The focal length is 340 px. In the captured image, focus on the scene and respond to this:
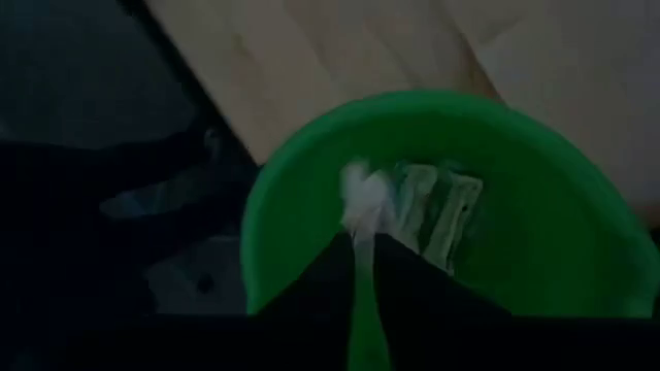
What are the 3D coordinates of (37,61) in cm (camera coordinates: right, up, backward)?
(-136.0, 58.7, -153.5)

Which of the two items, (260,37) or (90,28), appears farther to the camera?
(90,28)

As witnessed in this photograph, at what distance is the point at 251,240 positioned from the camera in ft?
0.537

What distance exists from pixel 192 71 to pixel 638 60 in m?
0.329

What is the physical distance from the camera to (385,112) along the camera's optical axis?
126mm

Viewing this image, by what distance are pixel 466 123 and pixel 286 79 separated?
18.9 cm

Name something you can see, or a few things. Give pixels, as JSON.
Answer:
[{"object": "pale wrapped candy", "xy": [356, 196]}]

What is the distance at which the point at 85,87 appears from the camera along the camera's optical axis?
148.2cm

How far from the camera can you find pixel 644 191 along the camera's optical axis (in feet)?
0.708

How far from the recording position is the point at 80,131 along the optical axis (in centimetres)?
157.0

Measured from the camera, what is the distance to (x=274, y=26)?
0.267 metres

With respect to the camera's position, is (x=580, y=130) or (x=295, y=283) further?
(x=580, y=130)

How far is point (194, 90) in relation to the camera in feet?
1.017

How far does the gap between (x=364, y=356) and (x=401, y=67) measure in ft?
0.638

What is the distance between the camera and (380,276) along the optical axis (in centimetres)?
9.3

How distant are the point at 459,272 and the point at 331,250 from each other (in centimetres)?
19.2

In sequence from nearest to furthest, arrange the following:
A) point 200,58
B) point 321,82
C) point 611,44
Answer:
1. point 611,44
2. point 321,82
3. point 200,58

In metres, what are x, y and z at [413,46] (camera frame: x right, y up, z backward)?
(0.057, 0.101, -0.238)
